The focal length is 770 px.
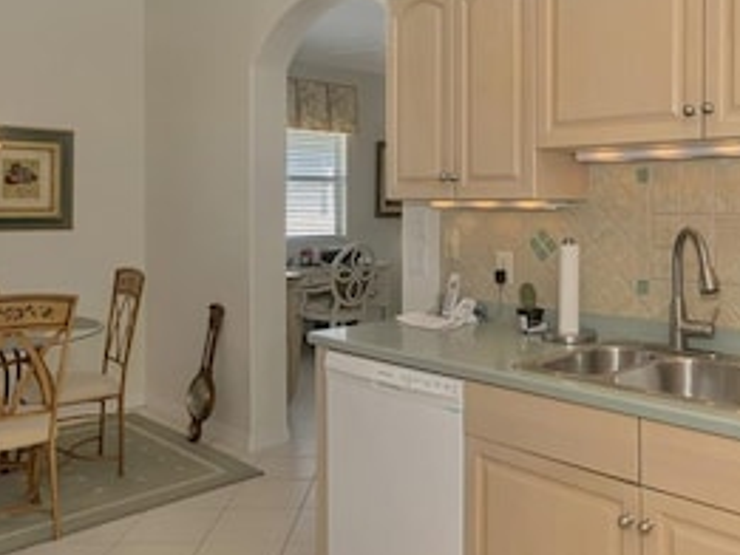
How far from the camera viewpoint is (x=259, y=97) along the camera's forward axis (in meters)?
4.12

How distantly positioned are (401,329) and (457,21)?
1067 mm

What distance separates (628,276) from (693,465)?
0.89 m

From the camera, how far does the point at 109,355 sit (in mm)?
4531

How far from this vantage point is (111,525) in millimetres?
3454

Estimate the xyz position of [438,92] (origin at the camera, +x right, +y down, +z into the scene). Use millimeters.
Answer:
(235, -622, 2500)

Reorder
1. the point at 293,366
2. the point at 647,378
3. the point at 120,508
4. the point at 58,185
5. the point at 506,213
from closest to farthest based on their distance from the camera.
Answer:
the point at 647,378 < the point at 506,213 < the point at 120,508 < the point at 58,185 < the point at 293,366

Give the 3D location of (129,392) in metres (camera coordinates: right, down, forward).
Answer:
(-1.51, 0.71, 5.18)

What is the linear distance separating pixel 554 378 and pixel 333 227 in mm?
5941

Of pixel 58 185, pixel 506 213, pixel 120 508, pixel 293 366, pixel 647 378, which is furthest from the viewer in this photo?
pixel 293 366

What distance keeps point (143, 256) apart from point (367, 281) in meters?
2.37

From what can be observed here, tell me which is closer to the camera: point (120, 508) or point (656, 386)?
point (656, 386)

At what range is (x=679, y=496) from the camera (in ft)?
5.40

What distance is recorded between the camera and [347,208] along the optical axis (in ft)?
25.6

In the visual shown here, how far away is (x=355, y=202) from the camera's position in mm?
7847

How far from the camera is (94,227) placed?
16.4 feet

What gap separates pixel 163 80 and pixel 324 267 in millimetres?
2493

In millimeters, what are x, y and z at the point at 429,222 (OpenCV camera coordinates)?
(255, -233, 3096)

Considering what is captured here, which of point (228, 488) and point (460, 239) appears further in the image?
point (228, 488)

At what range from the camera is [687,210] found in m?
2.21

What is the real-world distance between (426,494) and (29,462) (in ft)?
7.38

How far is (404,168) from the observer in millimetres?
2658

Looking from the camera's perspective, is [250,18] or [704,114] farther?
[250,18]
